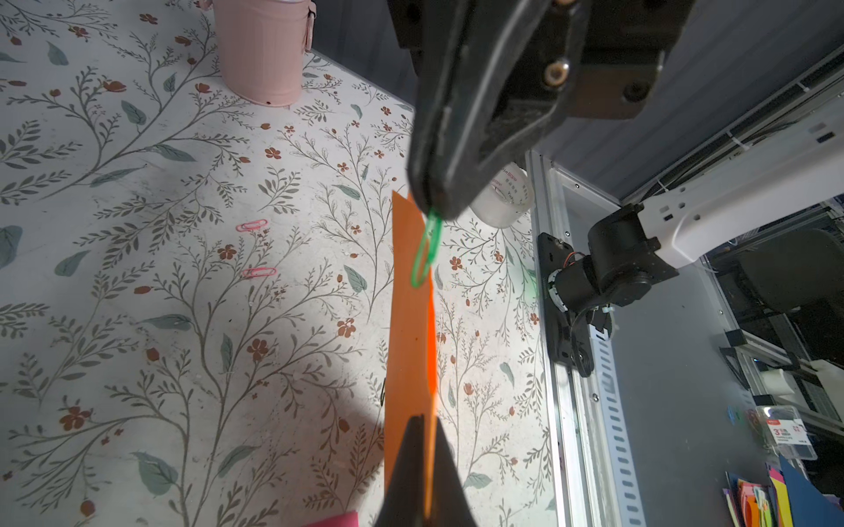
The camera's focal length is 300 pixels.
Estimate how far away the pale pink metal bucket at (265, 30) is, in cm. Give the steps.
Actual size ≈ 9.0 cm
Opposite edges: (219, 53), (303, 53)
Size in the image = 303 - 219 = 84 px
Depth = focal length * actual size / size in the image = 300 * 9.0 / 84 = 32.1 cm
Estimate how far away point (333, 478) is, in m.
0.232
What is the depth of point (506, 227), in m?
0.457
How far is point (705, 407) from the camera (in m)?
0.475
